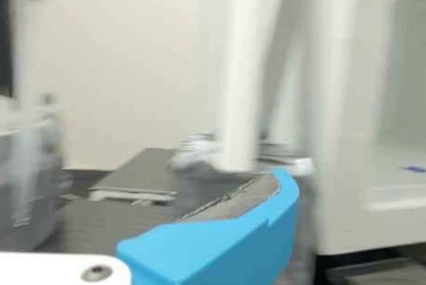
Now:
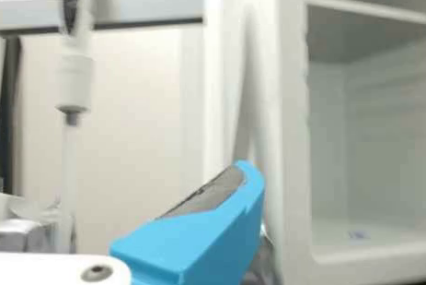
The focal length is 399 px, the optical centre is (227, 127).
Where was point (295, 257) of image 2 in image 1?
[346, 204]
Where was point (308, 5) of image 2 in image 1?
out of view
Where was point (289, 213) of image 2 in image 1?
[345, 146]
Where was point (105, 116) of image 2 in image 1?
[112, 7]
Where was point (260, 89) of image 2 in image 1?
out of view
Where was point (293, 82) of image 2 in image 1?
out of view
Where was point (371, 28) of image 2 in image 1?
out of view
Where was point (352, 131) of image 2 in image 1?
[416, 38]
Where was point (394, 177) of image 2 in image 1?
out of view
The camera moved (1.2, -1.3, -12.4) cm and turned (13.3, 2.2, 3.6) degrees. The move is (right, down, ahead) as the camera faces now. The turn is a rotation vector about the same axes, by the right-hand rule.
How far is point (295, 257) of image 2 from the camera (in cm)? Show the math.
In image 1: (346, 204)
Lens distortion: small
With the camera's turn undone = (346, 204) rotated by (-13.3, -2.2, -3.6) degrees = (345, 297)
Shift in x = 345 - 295 = 50 px
Pixels from centre = 345 - 227 = 118 px
Depth = (focal length * move right - pixels from centre * move ahead) / shift = (399 * 1.2 - 118 * (-12.4)) / 50 = (478.8 - (-1463.2)) / 50 = 1942 / 50 = 38.8 cm
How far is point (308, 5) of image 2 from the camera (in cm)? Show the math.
In image 1: out of view, so can't triangulate
Depth: about 44.8 cm
